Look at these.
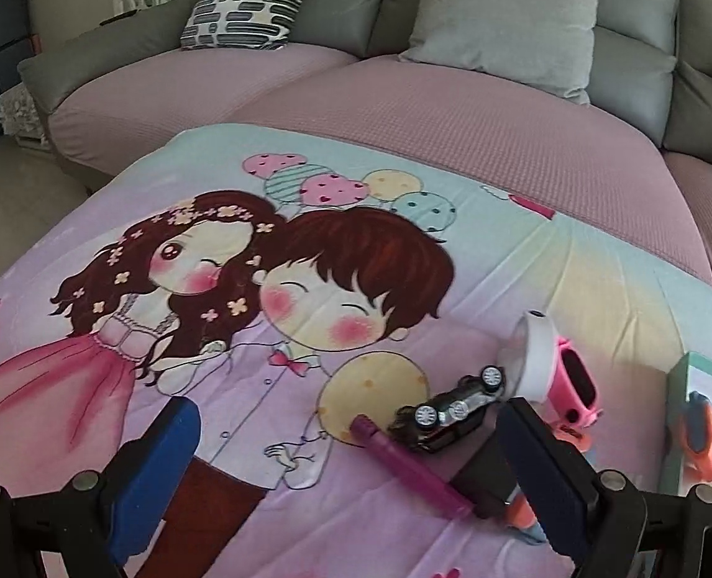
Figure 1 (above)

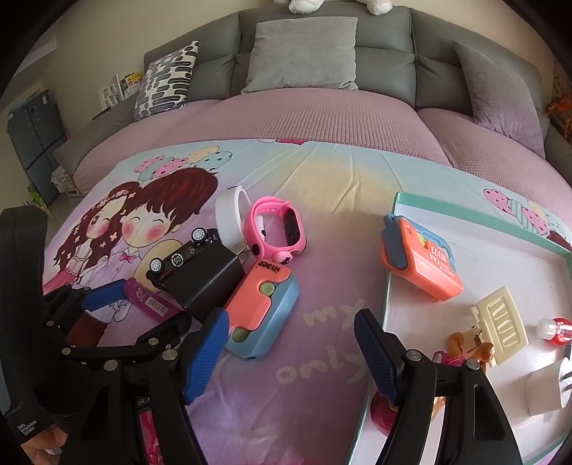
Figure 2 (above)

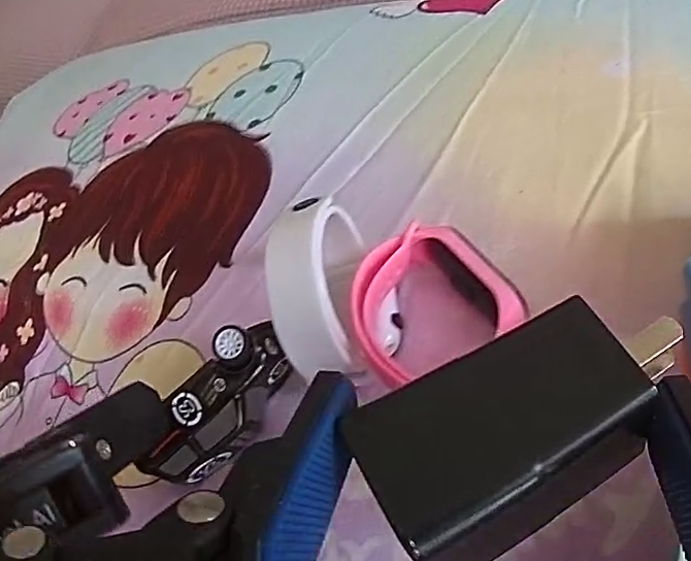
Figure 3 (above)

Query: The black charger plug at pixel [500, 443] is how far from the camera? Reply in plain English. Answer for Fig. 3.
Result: Somewhere near 4 inches.
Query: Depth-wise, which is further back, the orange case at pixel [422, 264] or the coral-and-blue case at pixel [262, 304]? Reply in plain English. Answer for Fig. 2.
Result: The coral-and-blue case is farther.
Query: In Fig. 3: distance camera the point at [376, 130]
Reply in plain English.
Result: I'd estimate 11 inches.
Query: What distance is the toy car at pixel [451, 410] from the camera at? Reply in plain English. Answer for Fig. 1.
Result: Roughly 7 inches.
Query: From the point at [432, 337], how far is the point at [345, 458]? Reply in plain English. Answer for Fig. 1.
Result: roughly 4 inches
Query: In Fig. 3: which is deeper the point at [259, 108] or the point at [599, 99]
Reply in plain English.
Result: The point at [259, 108] lies farther out.
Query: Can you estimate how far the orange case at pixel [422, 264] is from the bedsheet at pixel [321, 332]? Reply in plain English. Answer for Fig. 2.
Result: Around 3 inches.
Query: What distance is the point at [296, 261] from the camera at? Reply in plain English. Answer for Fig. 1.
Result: Close to 11 inches.
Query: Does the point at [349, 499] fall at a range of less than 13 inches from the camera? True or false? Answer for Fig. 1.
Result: true
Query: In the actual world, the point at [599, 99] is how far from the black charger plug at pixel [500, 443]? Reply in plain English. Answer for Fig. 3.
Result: It comes to 7 inches.
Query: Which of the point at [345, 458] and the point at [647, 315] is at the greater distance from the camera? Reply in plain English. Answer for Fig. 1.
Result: Probably the point at [647, 315].
